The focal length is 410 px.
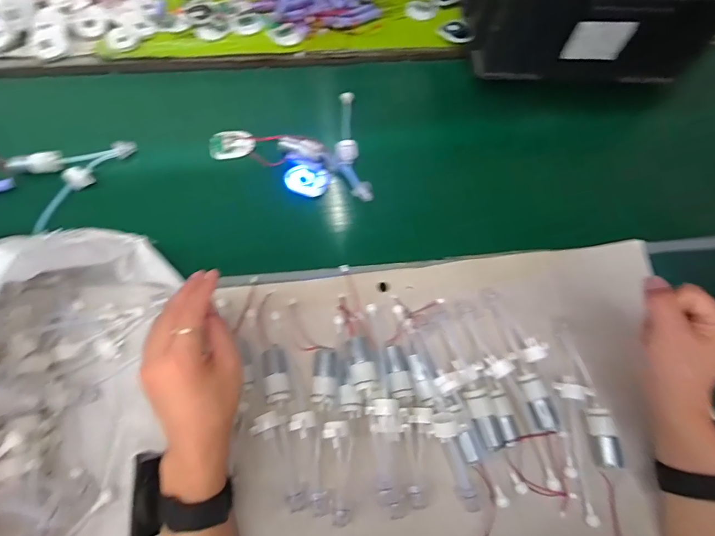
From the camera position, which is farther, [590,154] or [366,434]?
[590,154]

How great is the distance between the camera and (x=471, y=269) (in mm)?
547

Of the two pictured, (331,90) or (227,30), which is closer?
(227,30)

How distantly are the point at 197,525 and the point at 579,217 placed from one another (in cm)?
123.1

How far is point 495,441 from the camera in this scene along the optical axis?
0.434 metres

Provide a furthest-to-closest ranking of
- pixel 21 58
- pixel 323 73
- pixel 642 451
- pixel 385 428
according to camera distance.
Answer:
pixel 323 73 > pixel 21 58 > pixel 642 451 > pixel 385 428

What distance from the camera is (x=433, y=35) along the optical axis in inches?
29.31

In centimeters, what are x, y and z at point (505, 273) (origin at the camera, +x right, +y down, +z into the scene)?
(18.4, 0.7, 53.2)

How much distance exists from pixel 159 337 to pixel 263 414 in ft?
0.545

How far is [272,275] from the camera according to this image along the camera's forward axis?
1.674ft

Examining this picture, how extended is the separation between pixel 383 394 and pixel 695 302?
302 millimetres

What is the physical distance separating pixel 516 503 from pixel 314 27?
75.5 cm

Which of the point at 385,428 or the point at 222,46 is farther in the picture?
the point at 222,46

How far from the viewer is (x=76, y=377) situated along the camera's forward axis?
438 millimetres

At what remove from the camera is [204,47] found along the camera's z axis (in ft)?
2.249

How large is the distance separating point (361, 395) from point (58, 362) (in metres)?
0.331

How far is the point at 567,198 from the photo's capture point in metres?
1.210

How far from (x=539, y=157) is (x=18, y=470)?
126.2 centimetres

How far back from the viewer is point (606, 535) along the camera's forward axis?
1.400ft

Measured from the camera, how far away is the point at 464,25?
29.43 inches

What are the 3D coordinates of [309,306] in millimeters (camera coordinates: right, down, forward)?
(-60, 47, 492)

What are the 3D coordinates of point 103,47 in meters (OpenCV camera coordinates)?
(-0.432, -0.374, 0.666)

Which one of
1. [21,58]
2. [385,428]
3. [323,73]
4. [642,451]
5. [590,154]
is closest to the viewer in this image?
[385,428]
